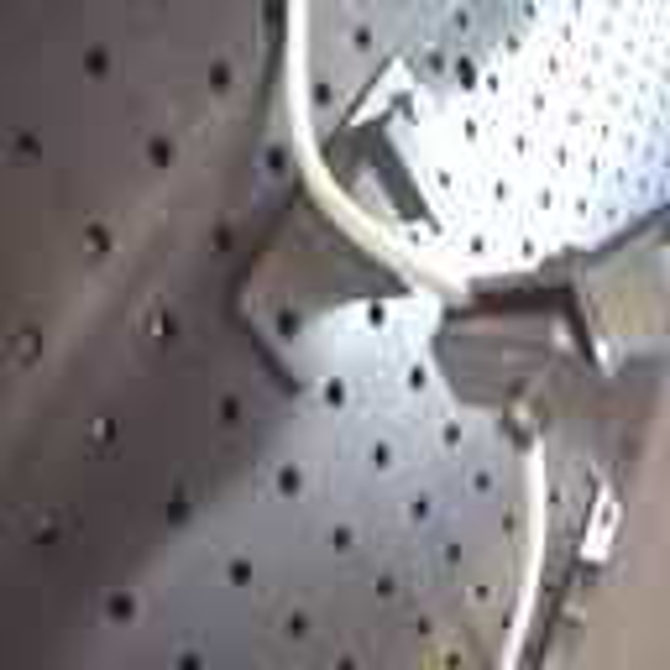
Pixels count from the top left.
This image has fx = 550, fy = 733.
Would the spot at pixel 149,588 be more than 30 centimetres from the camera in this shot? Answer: No.
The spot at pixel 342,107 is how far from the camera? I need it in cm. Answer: The spot at pixel 342,107 sits about 16.2 centimetres away.
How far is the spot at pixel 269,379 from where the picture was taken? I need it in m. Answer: Roughly 0.148 metres from the viewpoint.
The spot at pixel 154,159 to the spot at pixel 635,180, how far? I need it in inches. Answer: Around 10.8 inches.
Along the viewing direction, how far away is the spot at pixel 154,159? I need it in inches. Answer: 5.5 inches.
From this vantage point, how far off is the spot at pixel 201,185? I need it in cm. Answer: Roughly 13.5 centimetres.
